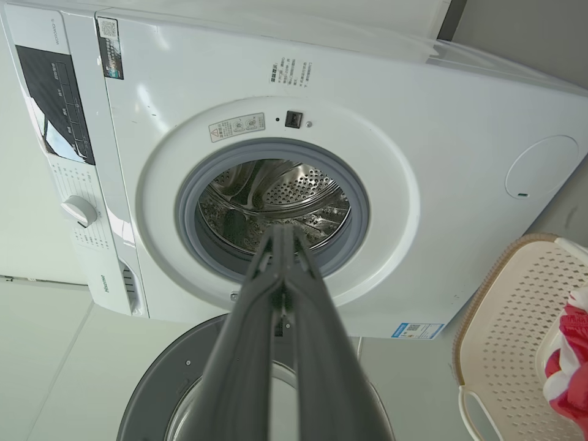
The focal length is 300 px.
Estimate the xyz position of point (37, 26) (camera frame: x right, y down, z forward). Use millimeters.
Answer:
(-298, -226, 322)

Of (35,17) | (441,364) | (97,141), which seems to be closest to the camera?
(35,17)

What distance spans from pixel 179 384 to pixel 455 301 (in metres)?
0.600

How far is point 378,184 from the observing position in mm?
495

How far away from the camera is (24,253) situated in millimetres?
1467

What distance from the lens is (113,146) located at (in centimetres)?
41.7

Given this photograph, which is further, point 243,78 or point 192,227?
point 192,227

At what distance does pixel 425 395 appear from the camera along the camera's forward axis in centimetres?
85.2

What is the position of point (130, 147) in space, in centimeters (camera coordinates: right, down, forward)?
(-23.4, -10.4, 41.8)

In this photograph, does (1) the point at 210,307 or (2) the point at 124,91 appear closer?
(2) the point at 124,91

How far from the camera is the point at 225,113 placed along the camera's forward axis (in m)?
0.407

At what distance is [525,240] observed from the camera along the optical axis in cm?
42.4

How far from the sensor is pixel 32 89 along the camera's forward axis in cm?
37.1

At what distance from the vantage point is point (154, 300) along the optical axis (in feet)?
2.115

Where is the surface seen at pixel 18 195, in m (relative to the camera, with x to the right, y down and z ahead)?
(-1.182, -0.109, 1.211)

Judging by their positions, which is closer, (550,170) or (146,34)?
(146,34)

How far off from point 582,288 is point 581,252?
0.197m

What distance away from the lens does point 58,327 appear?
55.02 inches

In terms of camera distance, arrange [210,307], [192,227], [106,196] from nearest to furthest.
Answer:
[106,196], [192,227], [210,307]

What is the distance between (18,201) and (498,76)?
168.9 cm

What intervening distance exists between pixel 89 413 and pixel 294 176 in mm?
1207

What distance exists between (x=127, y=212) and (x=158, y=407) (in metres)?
0.359

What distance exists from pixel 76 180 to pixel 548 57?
87.1 centimetres
